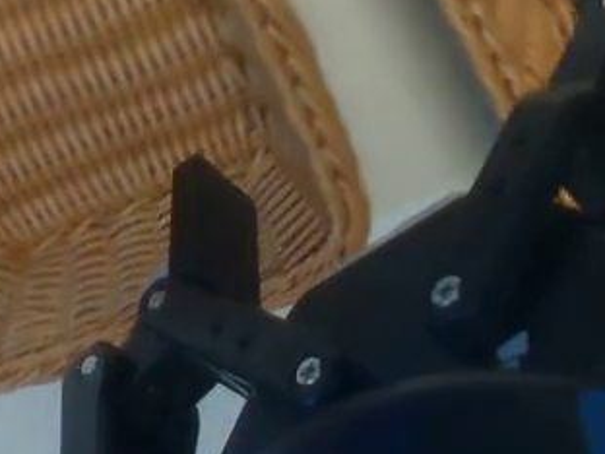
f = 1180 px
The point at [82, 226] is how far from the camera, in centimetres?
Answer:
approx. 48.9 centimetres
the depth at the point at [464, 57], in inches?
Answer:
approx. 18.1 inches
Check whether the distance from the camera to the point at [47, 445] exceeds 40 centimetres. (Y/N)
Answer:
Y
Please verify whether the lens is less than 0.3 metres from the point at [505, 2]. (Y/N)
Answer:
N
